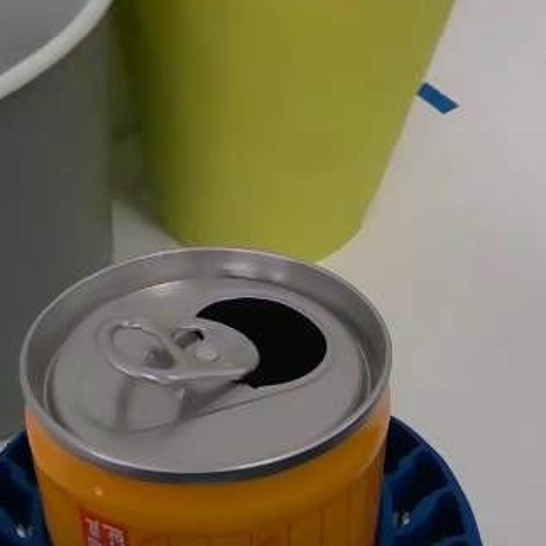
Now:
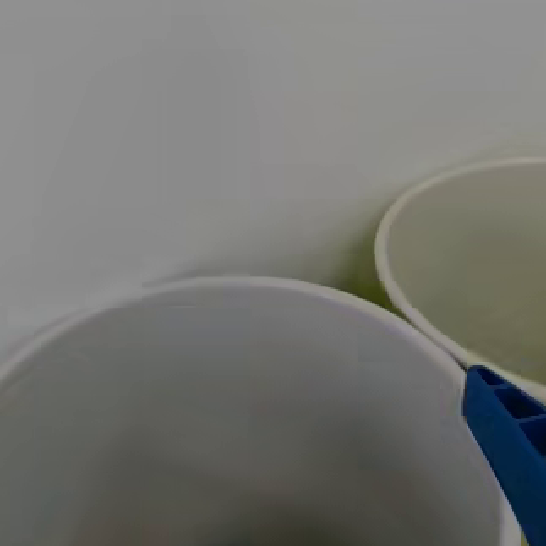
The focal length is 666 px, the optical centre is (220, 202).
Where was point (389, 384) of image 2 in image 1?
out of view
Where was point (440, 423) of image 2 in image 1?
out of view
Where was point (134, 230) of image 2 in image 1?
out of view
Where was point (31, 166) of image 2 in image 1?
out of view
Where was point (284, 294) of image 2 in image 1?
out of view
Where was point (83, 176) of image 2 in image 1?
out of view
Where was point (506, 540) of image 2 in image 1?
[80, 13]
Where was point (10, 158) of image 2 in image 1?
out of view
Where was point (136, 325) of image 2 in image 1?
out of view
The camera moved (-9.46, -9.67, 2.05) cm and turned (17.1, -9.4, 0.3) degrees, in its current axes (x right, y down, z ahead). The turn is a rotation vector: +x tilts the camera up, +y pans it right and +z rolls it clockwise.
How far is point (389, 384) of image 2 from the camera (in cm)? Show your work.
Match in image 1: out of view, so can't triangulate
Estimated depth ≈ 29.1 cm
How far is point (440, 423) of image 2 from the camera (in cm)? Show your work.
Match in image 1: out of view, so can't triangulate
Estimated depth ≈ 26.3 cm
